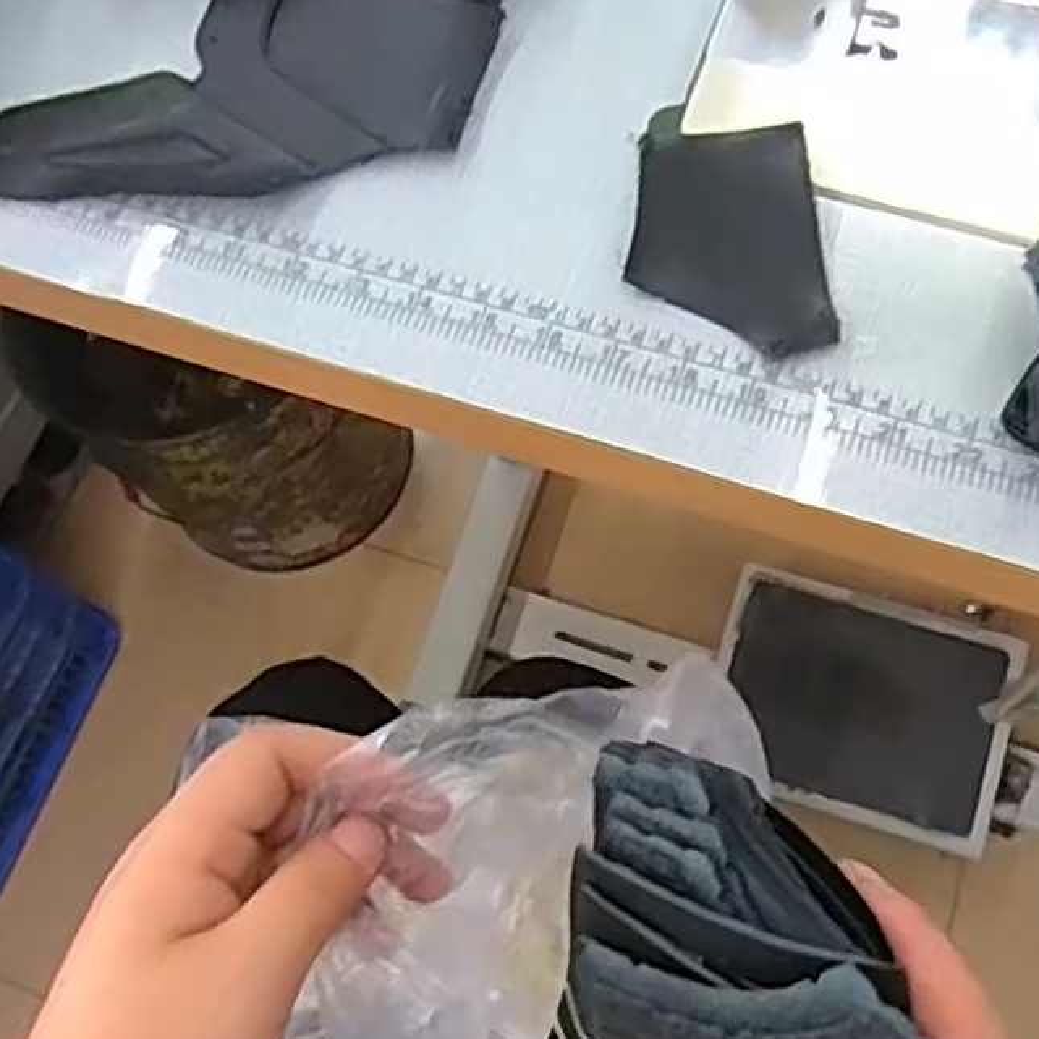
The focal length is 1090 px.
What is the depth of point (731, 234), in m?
0.404
